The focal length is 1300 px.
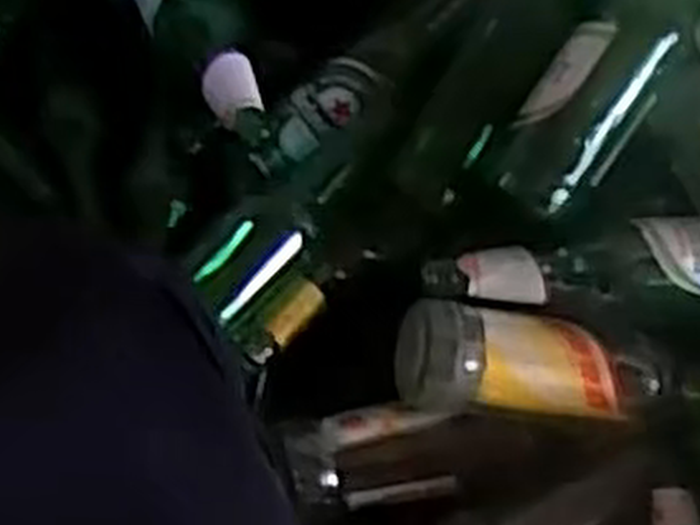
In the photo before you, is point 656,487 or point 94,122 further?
point 94,122

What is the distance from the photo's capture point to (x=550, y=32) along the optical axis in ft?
2.822

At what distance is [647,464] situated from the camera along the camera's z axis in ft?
2.788

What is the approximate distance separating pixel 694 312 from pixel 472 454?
17.1 cm

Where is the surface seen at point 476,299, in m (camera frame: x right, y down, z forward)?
(0.079, 0.023, 0.818)

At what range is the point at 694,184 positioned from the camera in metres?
0.823

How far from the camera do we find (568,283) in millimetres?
835

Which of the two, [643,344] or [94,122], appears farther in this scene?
[94,122]

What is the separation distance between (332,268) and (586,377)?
0.611ft

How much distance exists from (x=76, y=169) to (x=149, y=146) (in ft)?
0.203

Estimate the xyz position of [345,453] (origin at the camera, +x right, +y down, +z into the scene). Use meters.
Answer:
(-0.003, 0.123, 0.851)

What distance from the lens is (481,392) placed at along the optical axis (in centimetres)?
79.8

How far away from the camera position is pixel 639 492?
0.842 meters

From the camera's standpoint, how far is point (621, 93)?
2.730 feet

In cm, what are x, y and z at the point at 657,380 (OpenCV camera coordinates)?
(19.4, 7.4, 83.3)

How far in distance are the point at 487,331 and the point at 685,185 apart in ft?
0.516

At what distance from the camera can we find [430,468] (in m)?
0.859

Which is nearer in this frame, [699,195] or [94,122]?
[699,195]

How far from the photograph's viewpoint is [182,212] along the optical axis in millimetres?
907

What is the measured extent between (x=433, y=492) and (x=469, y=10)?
1.051ft

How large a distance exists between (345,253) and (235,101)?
0.142 metres
